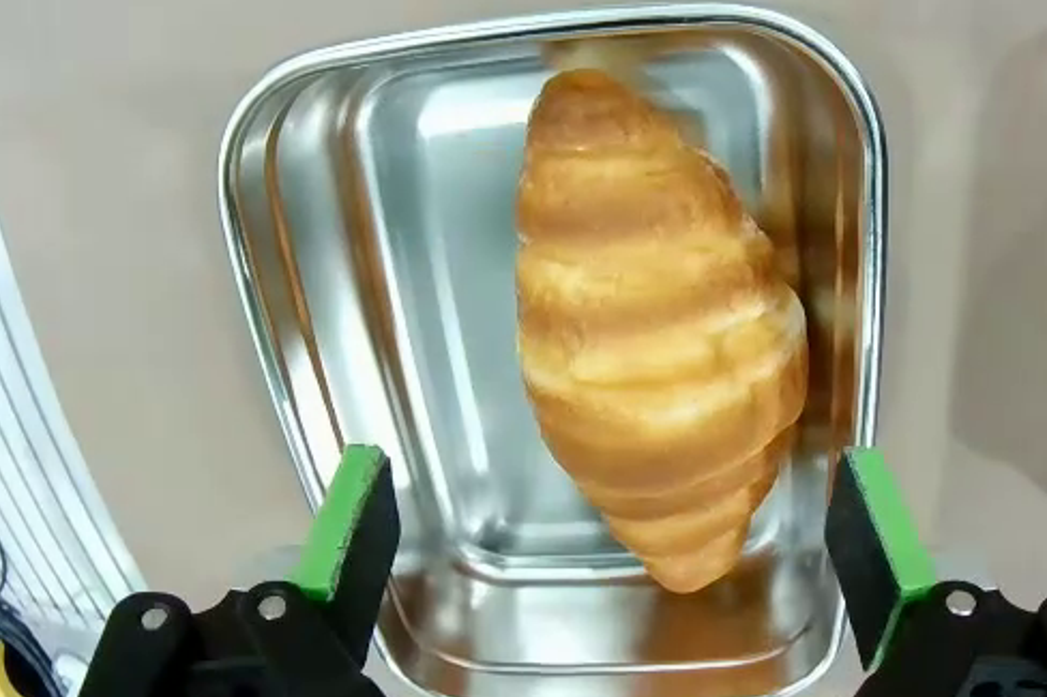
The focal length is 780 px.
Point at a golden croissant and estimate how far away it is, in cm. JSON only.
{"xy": [653, 348], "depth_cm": 16.2}
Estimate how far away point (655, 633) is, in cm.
21.3
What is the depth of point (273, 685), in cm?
7.9
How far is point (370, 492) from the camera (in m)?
0.12
